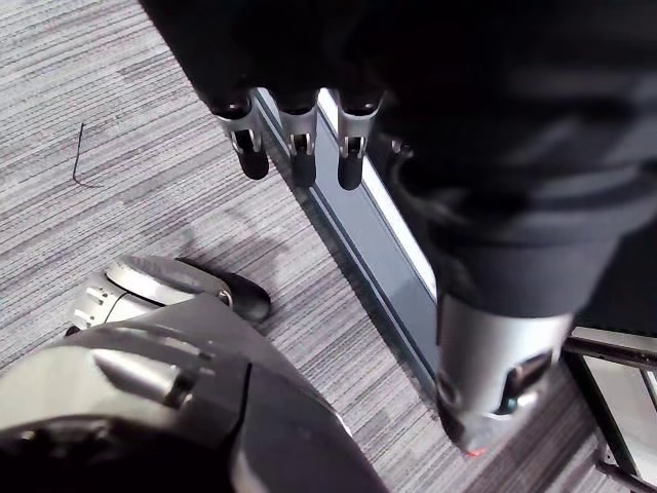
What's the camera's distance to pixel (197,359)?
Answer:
12.5 cm
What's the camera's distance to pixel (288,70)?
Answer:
7.7 cm
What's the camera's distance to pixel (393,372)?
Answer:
61.0 cm
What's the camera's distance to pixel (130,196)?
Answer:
50.8 cm
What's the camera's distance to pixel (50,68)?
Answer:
48.7 cm
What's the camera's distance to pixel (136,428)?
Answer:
9.7 cm
